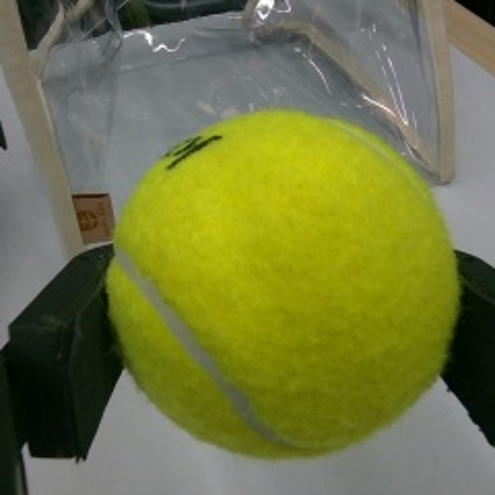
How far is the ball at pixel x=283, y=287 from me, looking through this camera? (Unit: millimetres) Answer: It's about 65 millimetres away.
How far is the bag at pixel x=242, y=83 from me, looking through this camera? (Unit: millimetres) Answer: It's about 365 millimetres away.
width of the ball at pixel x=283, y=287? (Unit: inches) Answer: My estimate is 2.3 inches.
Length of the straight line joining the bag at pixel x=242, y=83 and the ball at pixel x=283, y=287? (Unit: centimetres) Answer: roughly 33.1 centimetres
